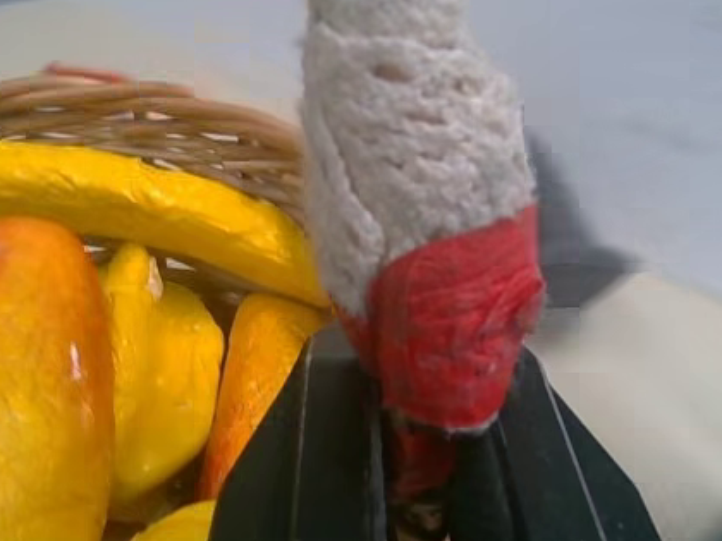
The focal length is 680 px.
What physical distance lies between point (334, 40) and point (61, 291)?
0.349ft

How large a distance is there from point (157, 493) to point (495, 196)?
140mm

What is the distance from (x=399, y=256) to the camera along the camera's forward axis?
0.199 ft

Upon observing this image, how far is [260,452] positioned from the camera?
62mm

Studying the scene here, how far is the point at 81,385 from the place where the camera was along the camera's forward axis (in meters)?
0.13

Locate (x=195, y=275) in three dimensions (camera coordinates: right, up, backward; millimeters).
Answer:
(-50, -2, -205)

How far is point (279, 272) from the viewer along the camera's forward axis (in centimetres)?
19.9

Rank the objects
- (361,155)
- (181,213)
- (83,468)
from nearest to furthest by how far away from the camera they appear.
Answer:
(361,155) < (83,468) < (181,213)

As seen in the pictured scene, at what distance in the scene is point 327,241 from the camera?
0.212 feet

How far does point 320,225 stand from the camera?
0.214 ft

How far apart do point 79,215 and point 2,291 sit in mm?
55

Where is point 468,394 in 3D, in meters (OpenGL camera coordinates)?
(0.010, -0.011, -0.063)

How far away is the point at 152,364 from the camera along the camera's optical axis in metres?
0.18

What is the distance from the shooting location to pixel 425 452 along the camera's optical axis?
6.7 centimetres

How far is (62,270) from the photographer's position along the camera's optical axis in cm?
15.0

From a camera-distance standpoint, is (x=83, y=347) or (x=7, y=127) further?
(x=7, y=127)

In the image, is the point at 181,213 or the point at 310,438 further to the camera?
the point at 181,213

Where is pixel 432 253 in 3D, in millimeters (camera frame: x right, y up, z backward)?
(6, 2, -60)

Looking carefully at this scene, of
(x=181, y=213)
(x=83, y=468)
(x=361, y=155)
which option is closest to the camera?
(x=361, y=155)

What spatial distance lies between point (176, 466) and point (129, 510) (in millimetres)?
15

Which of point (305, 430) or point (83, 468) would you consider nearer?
point (305, 430)
